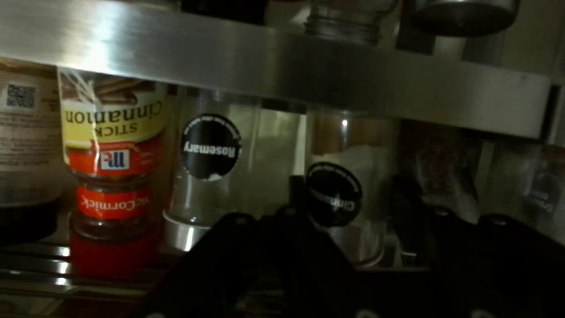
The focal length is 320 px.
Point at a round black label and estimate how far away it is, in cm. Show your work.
Pixel: (349, 186)
Opposite edges: (334, 163), (334, 226)
Apparent span = 226 - 163 = 63 px
Actual span ≈ 3.0 cm
Distance = focal length × actual span / apparent span = 320 × 3.0 / 63 = 15.2 cm
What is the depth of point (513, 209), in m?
0.176
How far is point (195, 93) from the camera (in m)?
0.147
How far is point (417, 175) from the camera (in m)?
0.161
